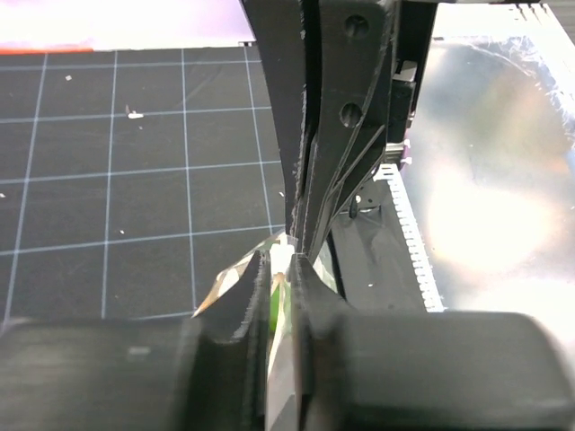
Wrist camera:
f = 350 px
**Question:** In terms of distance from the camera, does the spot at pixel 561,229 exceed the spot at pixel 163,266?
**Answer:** Yes.

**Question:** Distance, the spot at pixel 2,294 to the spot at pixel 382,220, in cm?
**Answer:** 49.8

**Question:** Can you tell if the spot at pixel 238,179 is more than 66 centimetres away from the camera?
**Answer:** No.

